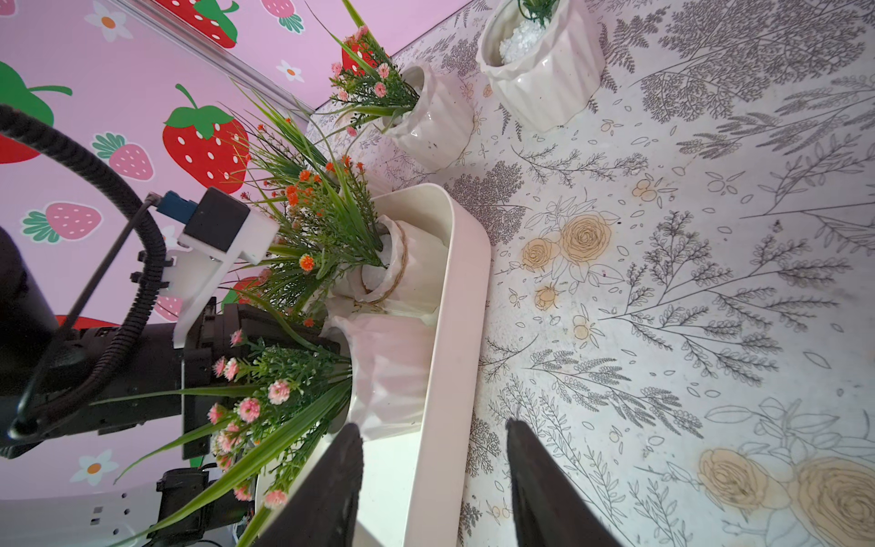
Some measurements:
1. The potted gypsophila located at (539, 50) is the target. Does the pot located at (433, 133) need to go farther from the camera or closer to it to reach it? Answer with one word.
closer
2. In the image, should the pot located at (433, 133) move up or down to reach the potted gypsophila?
up
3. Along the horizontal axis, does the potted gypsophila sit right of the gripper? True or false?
true
